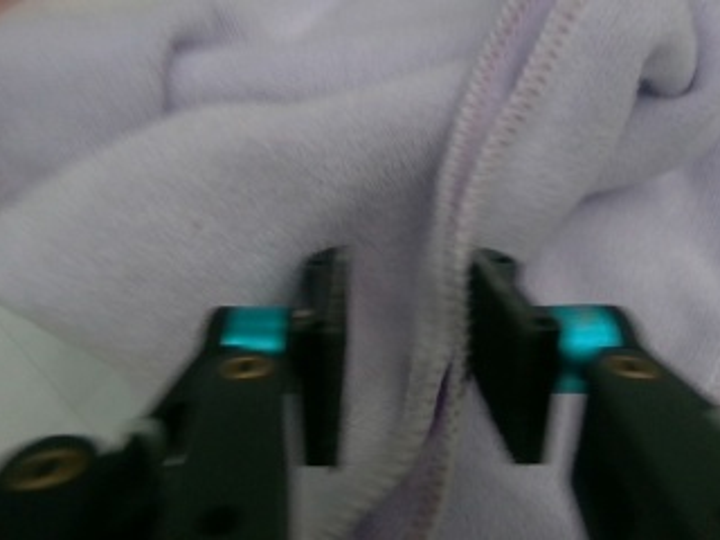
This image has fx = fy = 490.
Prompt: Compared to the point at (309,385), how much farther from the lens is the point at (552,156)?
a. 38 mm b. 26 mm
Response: a. 38 mm

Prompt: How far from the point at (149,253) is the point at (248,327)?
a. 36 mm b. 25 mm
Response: a. 36 mm

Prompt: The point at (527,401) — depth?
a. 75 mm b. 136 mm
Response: a. 75 mm

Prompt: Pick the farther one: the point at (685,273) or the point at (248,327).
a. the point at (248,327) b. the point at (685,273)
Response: b. the point at (685,273)

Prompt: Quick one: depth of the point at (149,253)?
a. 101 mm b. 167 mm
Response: a. 101 mm

